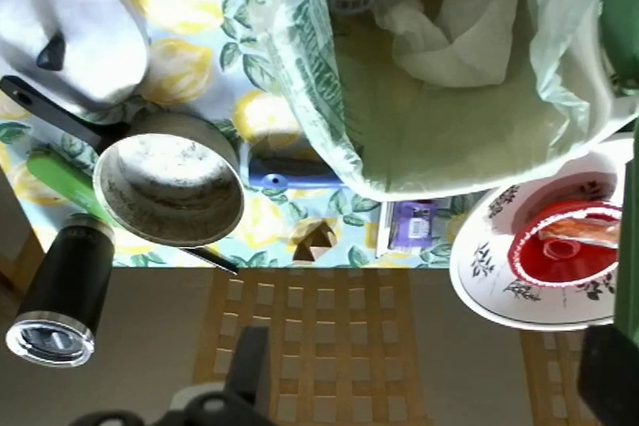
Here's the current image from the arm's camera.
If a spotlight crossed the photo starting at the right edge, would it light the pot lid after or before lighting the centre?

after

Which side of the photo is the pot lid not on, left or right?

right

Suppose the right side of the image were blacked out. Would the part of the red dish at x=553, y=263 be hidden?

yes

